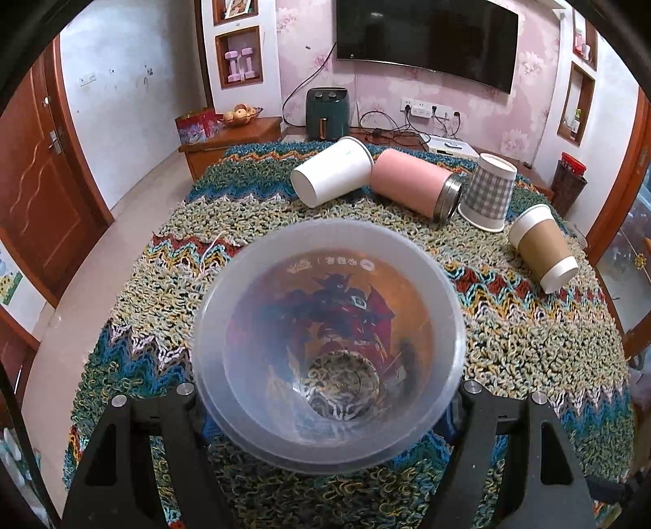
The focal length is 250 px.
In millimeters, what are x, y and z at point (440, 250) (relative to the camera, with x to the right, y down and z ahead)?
(123, -24, 251)

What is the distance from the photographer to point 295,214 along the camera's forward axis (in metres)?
0.292

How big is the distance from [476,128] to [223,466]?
6.103 feet

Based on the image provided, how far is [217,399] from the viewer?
65 mm

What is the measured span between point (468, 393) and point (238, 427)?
7.6cm

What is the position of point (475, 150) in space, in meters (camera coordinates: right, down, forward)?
(0.960, -0.784, 1.268)

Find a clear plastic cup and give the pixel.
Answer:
[330, 338]

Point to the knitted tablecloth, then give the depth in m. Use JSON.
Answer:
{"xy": [529, 346], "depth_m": 0.171}

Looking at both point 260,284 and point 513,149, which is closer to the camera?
point 260,284

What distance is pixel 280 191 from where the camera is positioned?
33.3cm

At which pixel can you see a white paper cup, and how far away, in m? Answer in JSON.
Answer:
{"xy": [332, 171], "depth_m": 0.269}

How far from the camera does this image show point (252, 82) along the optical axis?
1.120 m

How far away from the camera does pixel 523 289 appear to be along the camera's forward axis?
211 millimetres

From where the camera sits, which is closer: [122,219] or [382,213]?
[382,213]

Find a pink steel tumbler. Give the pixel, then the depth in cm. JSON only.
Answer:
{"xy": [415, 183], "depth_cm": 25.7}

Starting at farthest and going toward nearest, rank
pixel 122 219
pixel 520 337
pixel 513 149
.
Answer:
pixel 122 219 → pixel 513 149 → pixel 520 337

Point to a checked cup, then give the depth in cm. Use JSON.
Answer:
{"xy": [488, 191], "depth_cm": 24.3}

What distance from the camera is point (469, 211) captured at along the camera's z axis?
27.6 cm

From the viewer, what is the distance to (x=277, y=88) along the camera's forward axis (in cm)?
115.9

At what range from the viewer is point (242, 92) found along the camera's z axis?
3.820 ft

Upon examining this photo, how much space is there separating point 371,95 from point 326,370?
1.571 meters

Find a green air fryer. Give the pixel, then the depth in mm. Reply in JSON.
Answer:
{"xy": [328, 114], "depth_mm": 1070}

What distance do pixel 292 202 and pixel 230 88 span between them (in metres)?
1.424
